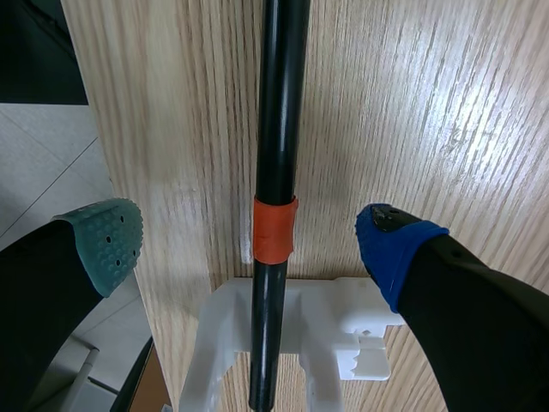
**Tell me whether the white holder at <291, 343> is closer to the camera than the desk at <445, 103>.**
No

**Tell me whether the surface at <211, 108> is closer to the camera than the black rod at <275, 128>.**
No

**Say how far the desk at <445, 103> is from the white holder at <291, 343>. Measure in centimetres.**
11.0 cm

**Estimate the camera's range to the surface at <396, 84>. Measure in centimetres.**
10.7 cm

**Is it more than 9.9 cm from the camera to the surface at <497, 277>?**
No

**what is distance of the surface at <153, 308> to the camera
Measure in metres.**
0.166 m

